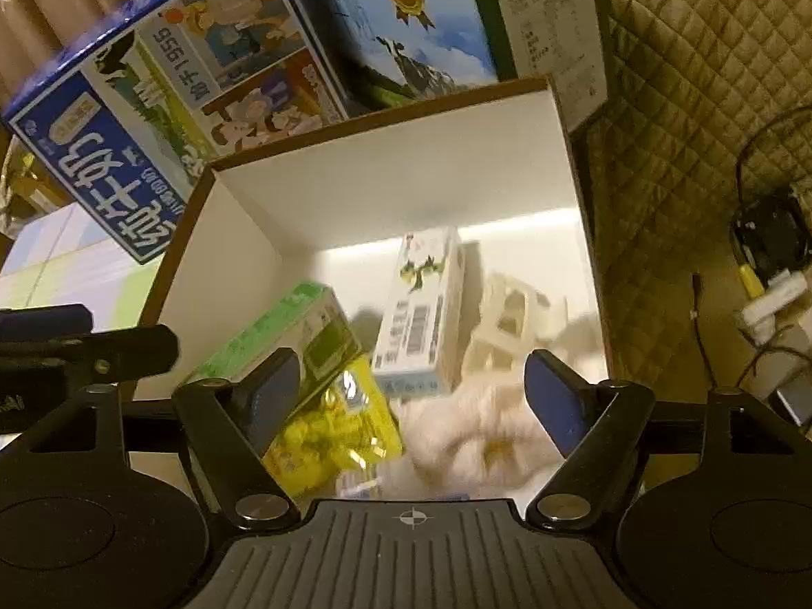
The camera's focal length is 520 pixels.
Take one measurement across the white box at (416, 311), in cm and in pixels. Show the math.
Physical span ≈ 4.5 cm
Edges: (385, 310), (459, 313)
Span in pixels = √((459 - 385)² + (313 - 310)²) = 74 px
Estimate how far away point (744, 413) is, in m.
0.07
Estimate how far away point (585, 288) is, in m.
0.32
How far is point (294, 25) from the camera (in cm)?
40.9
